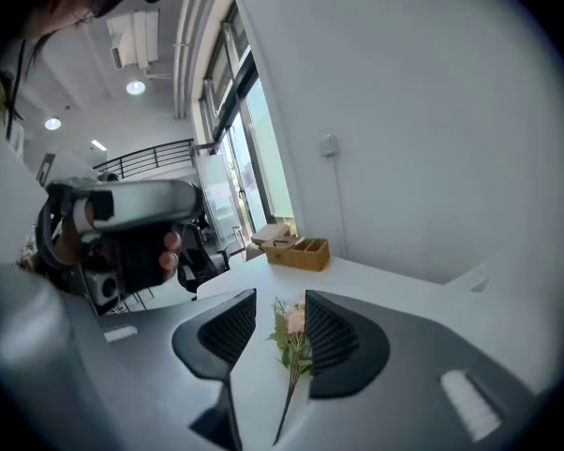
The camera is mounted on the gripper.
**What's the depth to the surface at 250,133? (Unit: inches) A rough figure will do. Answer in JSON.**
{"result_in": 66}

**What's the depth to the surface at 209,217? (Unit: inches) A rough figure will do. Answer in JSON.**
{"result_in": 124}

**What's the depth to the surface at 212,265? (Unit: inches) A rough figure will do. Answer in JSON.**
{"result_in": 49}

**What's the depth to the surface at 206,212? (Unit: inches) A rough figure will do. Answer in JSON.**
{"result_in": 123}

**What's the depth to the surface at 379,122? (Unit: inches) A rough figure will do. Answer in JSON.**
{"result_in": 16}

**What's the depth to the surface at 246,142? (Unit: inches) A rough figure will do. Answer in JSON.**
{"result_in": 67}

